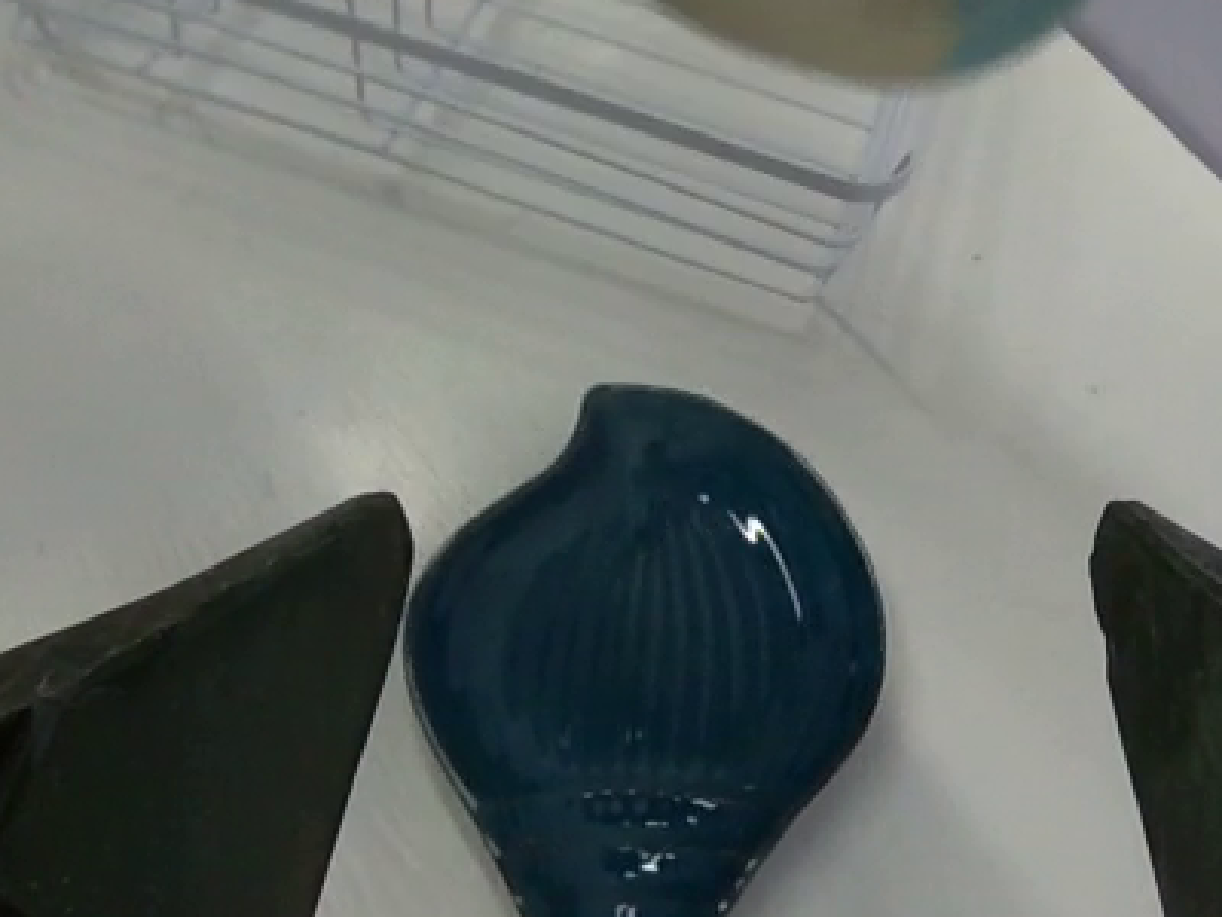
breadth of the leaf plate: 15 centimetres.
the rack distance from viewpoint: 52 centimetres.
